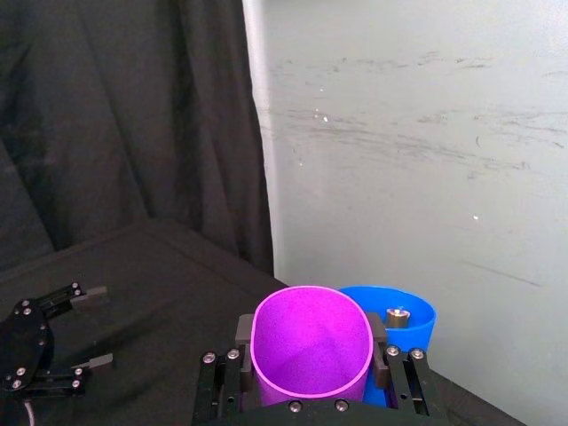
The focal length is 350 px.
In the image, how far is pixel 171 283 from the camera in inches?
22.25

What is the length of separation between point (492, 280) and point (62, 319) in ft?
2.255

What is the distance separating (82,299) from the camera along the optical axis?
1.137 feet

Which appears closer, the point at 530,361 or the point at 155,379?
the point at 155,379

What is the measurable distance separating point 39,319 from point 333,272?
2.241 ft

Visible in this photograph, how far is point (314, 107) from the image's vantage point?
2.458 ft

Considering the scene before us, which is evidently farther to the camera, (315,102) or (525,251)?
(315,102)

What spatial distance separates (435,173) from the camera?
60.2 centimetres

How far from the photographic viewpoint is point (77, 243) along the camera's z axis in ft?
2.407

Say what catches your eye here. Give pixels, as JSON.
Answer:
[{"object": "purple cup", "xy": [311, 349]}, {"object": "blue cup", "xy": [413, 319]}]

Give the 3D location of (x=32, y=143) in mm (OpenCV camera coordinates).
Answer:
(-454, -127, 626)

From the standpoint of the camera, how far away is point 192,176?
836 millimetres

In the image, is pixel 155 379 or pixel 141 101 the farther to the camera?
pixel 141 101

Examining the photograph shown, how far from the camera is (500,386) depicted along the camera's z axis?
66.0cm

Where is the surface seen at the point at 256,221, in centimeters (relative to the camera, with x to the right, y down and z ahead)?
(-7.0, 2.1, 92.8)

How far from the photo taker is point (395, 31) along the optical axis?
565mm

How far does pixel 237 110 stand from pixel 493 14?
520mm

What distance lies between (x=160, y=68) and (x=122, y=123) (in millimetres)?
136
